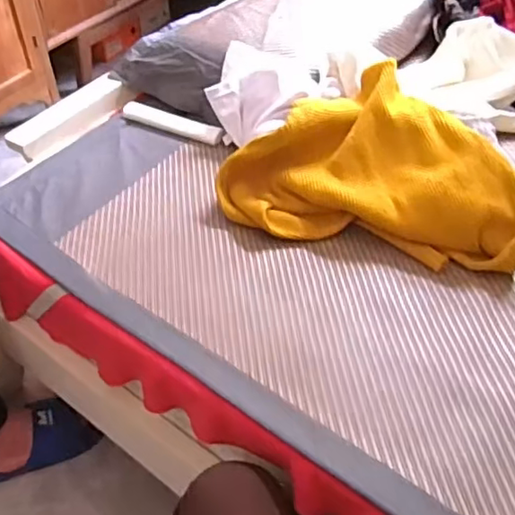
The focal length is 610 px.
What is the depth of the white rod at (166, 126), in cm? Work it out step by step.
Endpoints: (122, 108), (224, 141)
Physical span: about 18.9 cm
Span in the image = sqrt((224 - 122)^2 + (141 - 108)^2) = 107 px
Distance = focal length * physical span / span in the image = 610 * 18.9 / 107 = 107.7 cm
